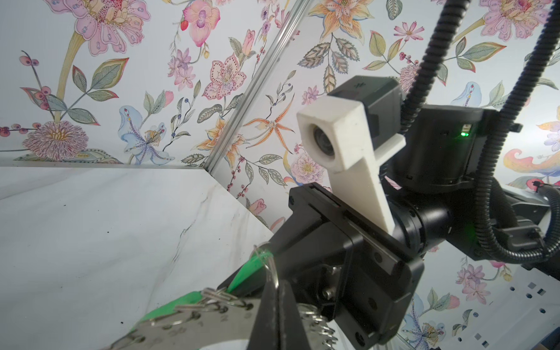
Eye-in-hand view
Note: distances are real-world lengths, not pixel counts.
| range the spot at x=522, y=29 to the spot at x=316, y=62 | 0.542 metres. |
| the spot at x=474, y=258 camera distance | 0.183 metres. |
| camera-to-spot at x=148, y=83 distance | 0.485 metres. |
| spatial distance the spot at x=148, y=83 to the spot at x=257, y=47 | 0.376 metres. |
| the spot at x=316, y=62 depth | 0.736 metres. |
